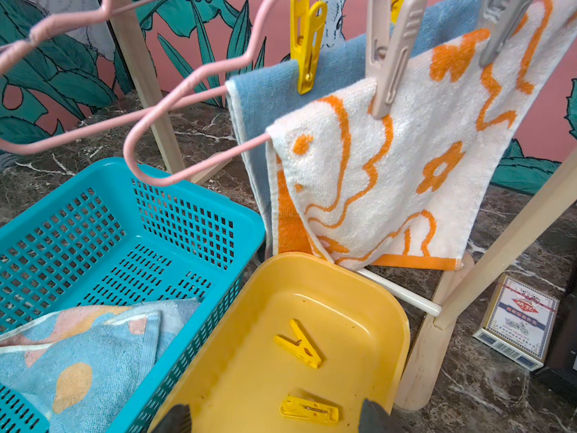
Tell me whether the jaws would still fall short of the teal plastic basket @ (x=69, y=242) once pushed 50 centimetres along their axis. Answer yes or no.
No.

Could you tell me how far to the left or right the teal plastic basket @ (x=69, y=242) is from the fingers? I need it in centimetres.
25.6 left

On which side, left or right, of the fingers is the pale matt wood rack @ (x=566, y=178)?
right

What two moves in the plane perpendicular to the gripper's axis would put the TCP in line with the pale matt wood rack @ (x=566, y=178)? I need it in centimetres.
17.4 right; 5.3 up

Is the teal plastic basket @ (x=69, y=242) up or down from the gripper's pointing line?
down

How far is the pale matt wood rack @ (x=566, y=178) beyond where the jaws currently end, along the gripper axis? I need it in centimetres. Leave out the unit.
10.6

